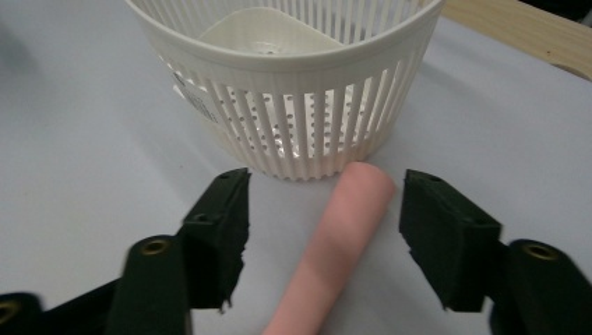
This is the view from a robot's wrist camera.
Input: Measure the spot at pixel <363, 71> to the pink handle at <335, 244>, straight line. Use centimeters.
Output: 7.8 cm
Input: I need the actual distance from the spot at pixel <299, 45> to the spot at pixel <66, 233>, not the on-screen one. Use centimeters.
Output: 20.0 cm
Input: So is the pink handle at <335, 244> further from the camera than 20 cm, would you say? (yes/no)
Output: no
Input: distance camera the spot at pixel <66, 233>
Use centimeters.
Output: 18.5 cm
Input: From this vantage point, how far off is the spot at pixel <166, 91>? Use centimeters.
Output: 23.8 cm
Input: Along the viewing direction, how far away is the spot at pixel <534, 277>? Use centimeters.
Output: 5.7 cm
